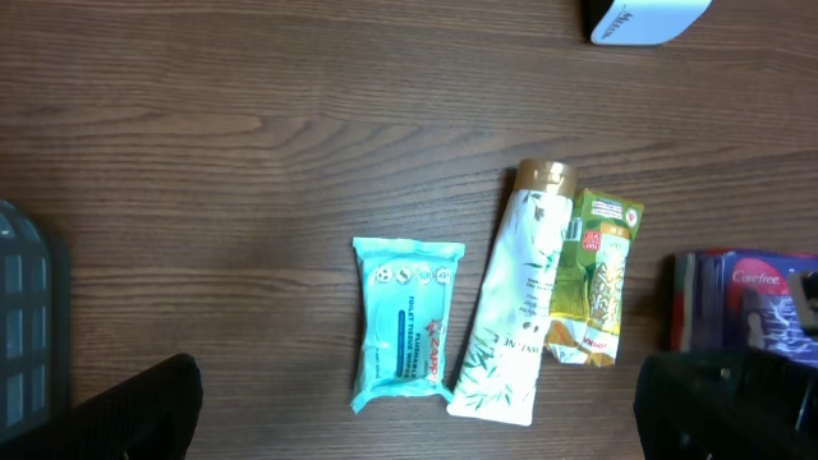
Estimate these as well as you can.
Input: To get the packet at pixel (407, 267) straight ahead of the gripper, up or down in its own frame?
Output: down
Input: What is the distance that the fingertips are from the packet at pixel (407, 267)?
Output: 22.2 centimeters
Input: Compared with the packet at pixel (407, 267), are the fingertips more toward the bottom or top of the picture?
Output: bottom
